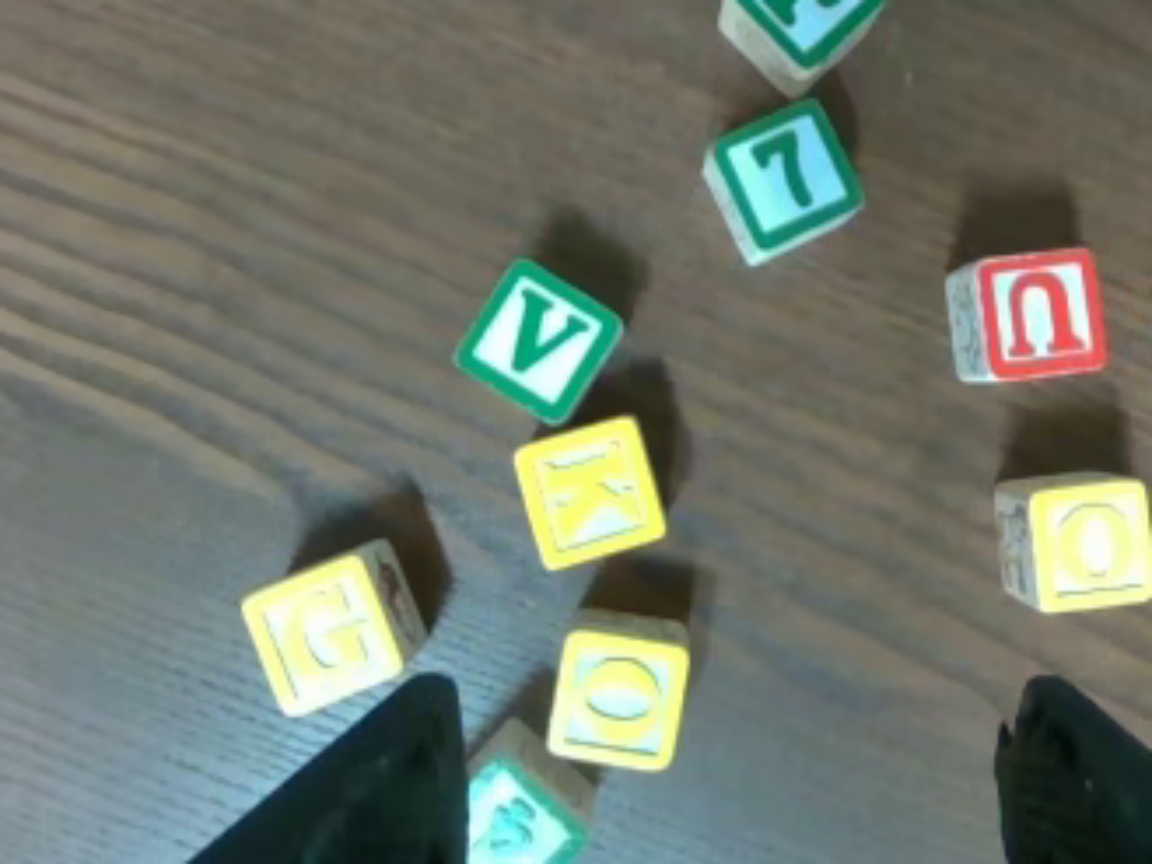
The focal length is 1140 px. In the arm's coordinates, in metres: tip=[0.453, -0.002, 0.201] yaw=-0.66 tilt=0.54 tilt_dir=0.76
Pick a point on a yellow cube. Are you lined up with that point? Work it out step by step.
Yellow cube: at (583, 466)
Spot straight below the gripper: (651, 538)
Offset right in the image ≈ -0.016 m
Offset up in the image ≈ 0.016 m
Image right, in the arm's axes = (cos(yaw), sin(yaw)) = (cos(-0.66), sin(-0.66)) = (0.790, -0.613)
Image up, in the arm's axes = (-sin(yaw), cos(yaw)) = (0.613, 0.790)
Move = offset right × image right + offset up × image up = -0.016 × (0.790, -0.613) + 0.016 × (0.613, 0.790) = (-0.003, 0.022) m
Target = tip + move = (0.453, -0.002) + (-0.003, 0.022) = (0.450, 0.020) m
Distance to move = √((-0.003)² + 0.022²) = 0.022 m
Lined up (within 0.02 m)? 0.022 ≥ 0.02, so no
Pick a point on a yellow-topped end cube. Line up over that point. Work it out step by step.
Yellow-topped end cube: at (1073, 515)
Spot straight below the gripper: (651, 538)
Offset right in the image ≈ 0.102 m
Offset up in the image ≈ 0.006 m
Image right, in the arm's axes = (cos(yaw), sin(yaw)) = (cos(-0.66), sin(-0.66)) = (0.790, -0.613)
Image up, in the arm's axes = (-sin(yaw), cos(yaw)) = (0.613, 0.790)
Move = offset right × image right + offset up × image up = 0.102 × (0.790, -0.613) + 0.006 × (0.613, 0.790) = (0.084, -0.058) m
Target = tip + move = (0.453, -0.002) + (0.084, -0.058) = (0.537, -0.060) m
Distance to move = √(0.084² + (-0.058)²) = 0.102 m
Lined up already (within 0.02 m)? 0.102 ≥ 0.02, so no
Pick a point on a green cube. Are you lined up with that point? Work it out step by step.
Green cube: at (544, 337)
Spot straight below the gripper: (651, 538)
Offset right in the image ≈ -0.026 m
Offset up in the image ≈ 0.047 m
Image right, in the arm's axes = (cos(yaw), sin(yaw)) = (cos(-0.66), sin(-0.66)) = (0.790, -0.613)
Image up, in the arm's axes = (-sin(yaw), cos(yaw)) = (0.613, 0.790)
Move = offset right × image right + offset up × image up = -0.026 × (0.790, -0.613) + 0.047 × (0.613, 0.790) = (0.008, 0.053) m
Target = tip + move = (0.453, -0.002) + (0.008, 0.053) = (0.461, 0.051) m
Distance to move = √(0.008² + 0.053²) = 0.054 m
Lined up (within 0.02 m)? 0.054 ≥ 0.02, so no
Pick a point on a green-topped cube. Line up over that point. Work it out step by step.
Green-topped cube: at (775, 166)
Spot straight below the gripper: (651, 538)
Offset right in the image ≈ 0.029 m
Offset up in the image ≈ 0.090 m
Image right, in the arm's axes = (cos(yaw), sin(yaw)) = (cos(-0.66), sin(-0.66)) = (0.790, -0.613)
Image up, in the arm's axes = (-sin(yaw), cos(yaw)) = (0.613, 0.790)
Move = offset right × image right + offset up × image up = 0.029 × (0.790, -0.613) + 0.090 × (0.613, 0.790) = (0.078, 0.053) m
Target = tip + move = (0.453, -0.002) + (0.078, 0.053) = (0.531, 0.051) m
Distance to move = √(0.078² + 0.053²) = 0.094 m
Lined up already (within 0.02 m)? 0.094 ≥ 0.02, so no
